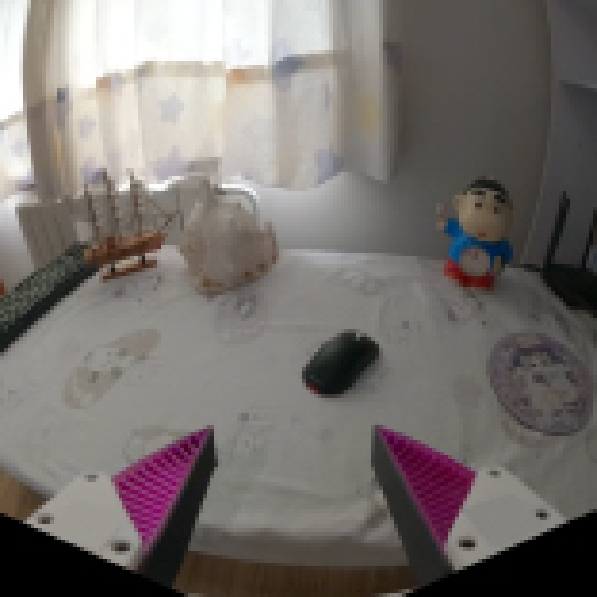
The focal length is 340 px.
**Question:** Depth-wise, which is further back, the dark computer mouse @ <342, 361> or the small model @ <116, 231>? Answer in a sentence.
**Answer:** The small model is the more distant one.

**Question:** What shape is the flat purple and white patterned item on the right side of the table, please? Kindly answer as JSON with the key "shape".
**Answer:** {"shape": "round"}

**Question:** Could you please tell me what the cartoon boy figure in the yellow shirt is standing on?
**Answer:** His shirt is blue; he's on the table.

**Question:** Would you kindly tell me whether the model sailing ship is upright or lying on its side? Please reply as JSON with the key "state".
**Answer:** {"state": "upright"}

**Question:** For this image, is the dark keyboard @ <36, 296> less than 100 cm away from the camera? Return a boolean.
**Answer:** True

